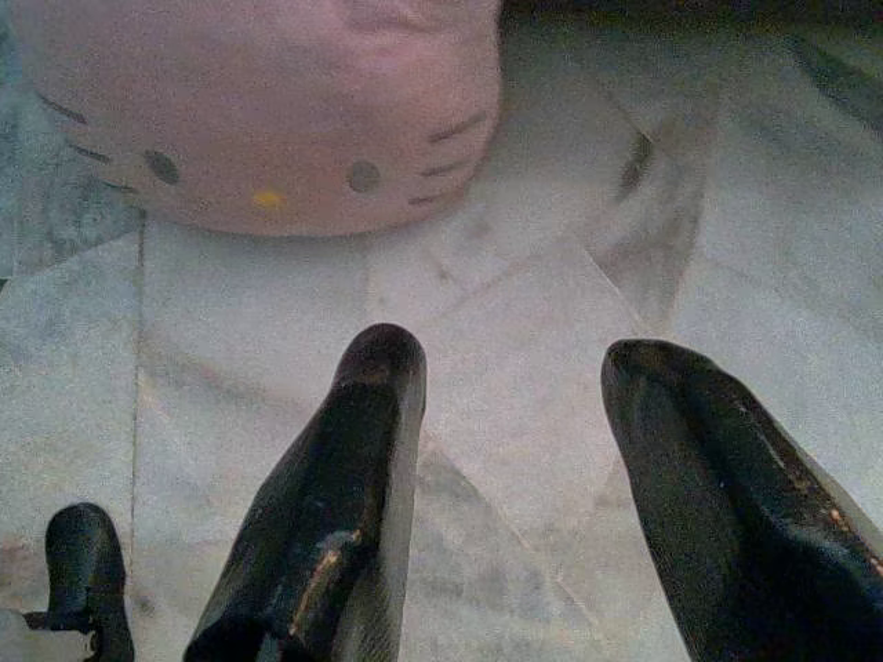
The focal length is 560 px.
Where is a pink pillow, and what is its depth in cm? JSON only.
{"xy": [237, 116], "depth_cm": 46.4}
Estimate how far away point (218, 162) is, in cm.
50.7
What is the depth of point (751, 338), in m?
0.693
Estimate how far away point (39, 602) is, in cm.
60.7
